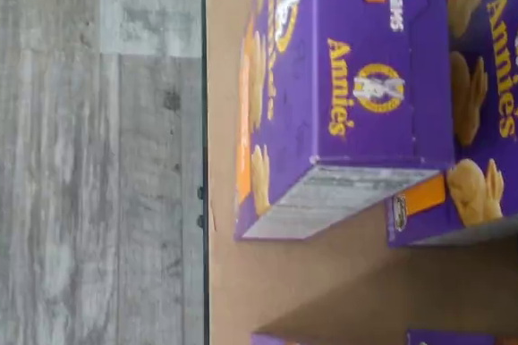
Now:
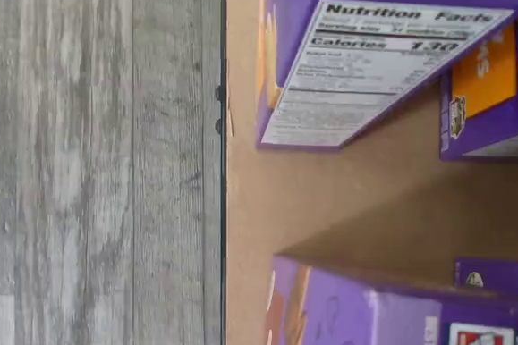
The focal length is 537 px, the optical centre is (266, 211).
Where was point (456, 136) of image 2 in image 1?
[400, 229]
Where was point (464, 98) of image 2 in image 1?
[405, 199]
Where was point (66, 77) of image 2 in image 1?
[59, 177]
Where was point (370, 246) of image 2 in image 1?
[334, 322]
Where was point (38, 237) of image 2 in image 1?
[28, 324]
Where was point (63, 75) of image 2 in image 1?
[56, 175]
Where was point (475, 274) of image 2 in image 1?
[424, 344]
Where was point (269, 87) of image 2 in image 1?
[258, 200]
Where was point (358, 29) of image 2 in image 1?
[336, 178]
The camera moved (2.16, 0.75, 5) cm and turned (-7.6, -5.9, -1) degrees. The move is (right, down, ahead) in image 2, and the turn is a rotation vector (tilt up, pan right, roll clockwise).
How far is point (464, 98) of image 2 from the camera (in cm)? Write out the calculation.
Match in image 1: (405, 199)
Lens distortion: small
With the camera's turn undone = (405, 199) rotated by (7.6, 5.9, 1) degrees = (469, 128)
Shift in y = 128 - 98 = 30 px
Pixels from centre = 128 - 211 = -83 px
Depth = (focal length · move down - pixels from centre · move ahead) / shift = (537 · 0.75 - (-83) · 5) / 30 = (402.75 - (-415)) / 30 = 817.75 / 30 = 27.3 cm
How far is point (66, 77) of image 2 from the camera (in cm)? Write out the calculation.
Match in image 1: (59, 177)
Lens distortion: small
With the camera's turn undone = (59, 177) rotated by (7.6, 5.9, 1) degrees = (119, 104)
Shift in x = 119 - 66 = 53 px
Pixels from centre = 119 - 266 = -147 px
Depth = (focal length · move right - pixels from centre · move ahead) / shift = (537 · 2.16 - (-147) · 5) / 53 = (1159.92 - (-735)) / 53 = 1894.92 / 53 = 35.8 cm
